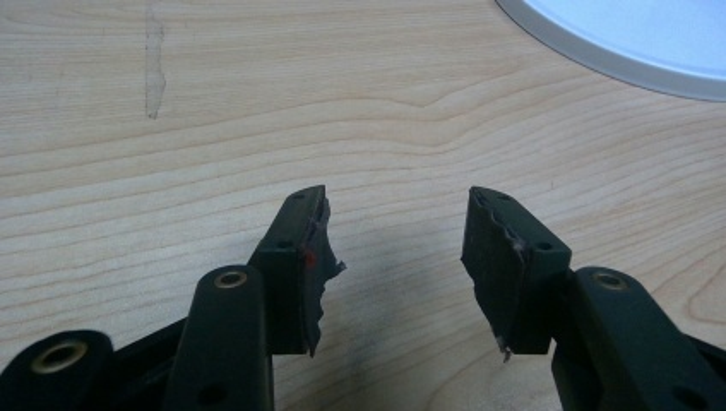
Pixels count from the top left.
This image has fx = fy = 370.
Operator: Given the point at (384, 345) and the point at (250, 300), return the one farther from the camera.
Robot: My answer is the point at (384, 345).
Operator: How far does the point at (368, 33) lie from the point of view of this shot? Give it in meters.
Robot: Depth: 0.209 m.
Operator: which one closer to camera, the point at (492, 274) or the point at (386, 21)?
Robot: That's the point at (492, 274).
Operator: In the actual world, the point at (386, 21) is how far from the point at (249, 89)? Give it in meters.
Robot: Roughly 0.094 m.
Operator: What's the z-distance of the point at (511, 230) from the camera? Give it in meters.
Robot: The point at (511, 230) sits about 0.079 m away.
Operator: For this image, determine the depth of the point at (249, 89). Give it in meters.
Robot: 0.179 m or so.
